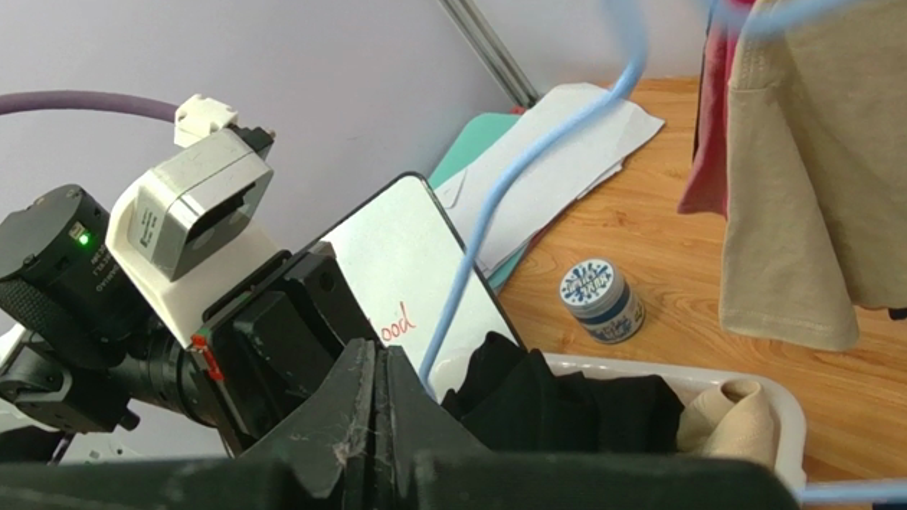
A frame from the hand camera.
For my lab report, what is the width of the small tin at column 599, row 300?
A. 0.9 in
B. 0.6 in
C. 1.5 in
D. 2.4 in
D
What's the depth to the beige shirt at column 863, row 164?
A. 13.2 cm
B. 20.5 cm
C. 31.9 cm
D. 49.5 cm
C
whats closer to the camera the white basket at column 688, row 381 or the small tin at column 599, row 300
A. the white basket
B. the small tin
A
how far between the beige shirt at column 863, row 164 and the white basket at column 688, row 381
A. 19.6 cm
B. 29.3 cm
A
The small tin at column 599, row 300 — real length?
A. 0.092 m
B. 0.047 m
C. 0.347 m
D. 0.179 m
A
